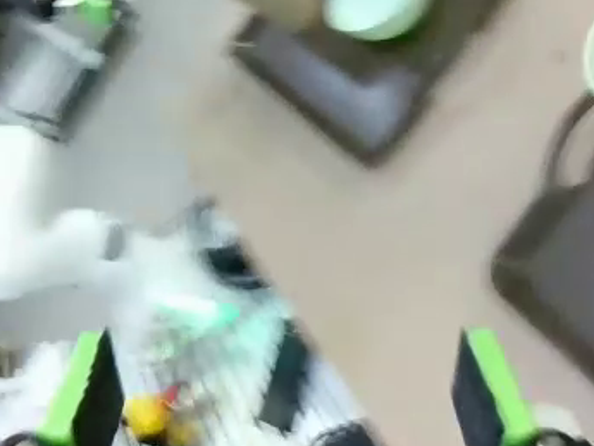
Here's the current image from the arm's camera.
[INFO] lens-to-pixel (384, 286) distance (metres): 0.563
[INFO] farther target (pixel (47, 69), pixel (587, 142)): pixel (47, 69)
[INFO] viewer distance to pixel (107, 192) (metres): 3.416
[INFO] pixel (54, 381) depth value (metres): 1.118
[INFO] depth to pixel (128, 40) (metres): 4.125
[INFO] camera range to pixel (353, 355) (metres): 0.557
